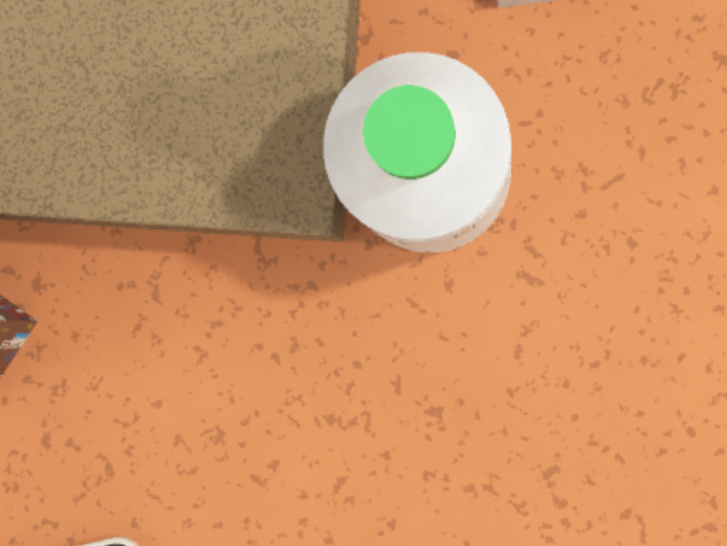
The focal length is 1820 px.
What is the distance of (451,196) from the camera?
2.072 feet

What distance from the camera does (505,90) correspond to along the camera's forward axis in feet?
2.492

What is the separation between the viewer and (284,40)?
2.351ft

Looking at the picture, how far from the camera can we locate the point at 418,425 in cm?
75.8

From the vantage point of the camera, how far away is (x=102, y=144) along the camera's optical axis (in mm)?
721

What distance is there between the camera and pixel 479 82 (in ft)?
2.115

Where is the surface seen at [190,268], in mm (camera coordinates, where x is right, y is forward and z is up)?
(-73, 768, 2)

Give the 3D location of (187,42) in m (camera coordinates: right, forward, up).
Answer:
(-0.069, 0.720, 0.091)

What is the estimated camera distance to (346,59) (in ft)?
2.368

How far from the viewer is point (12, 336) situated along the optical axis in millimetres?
747

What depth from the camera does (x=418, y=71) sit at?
0.636 meters
